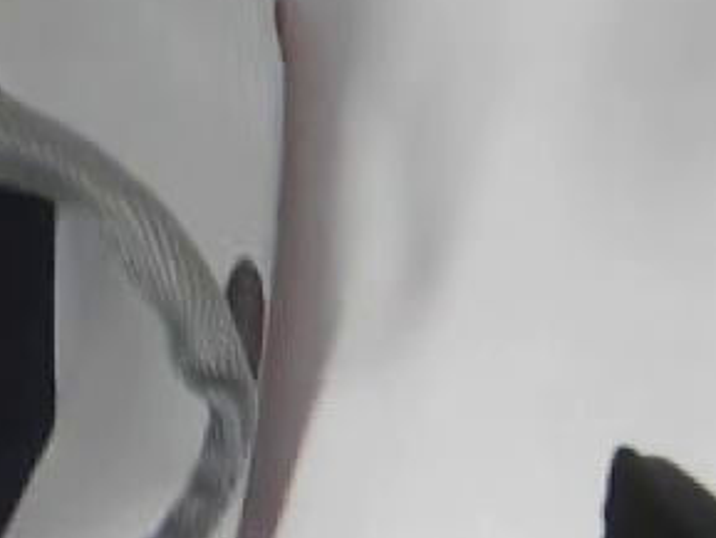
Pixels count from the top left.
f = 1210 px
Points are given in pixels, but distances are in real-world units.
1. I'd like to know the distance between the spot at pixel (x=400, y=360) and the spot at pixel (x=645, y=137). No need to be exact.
9 cm
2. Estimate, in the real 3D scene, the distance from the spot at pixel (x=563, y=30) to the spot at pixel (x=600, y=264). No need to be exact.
6 cm
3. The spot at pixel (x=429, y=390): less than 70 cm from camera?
yep
